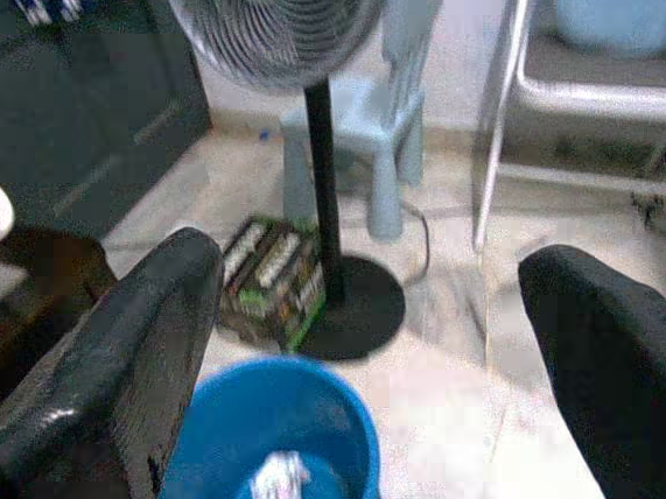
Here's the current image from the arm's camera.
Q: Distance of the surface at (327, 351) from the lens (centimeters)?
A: about 91.4 cm
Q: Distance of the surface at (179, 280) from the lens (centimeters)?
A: about 7.6 cm
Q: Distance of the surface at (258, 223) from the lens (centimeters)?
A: about 98.6 cm
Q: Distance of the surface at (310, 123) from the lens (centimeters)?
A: about 72.3 cm
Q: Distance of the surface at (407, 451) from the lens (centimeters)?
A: about 78.4 cm
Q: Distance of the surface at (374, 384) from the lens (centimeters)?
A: about 87.2 cm
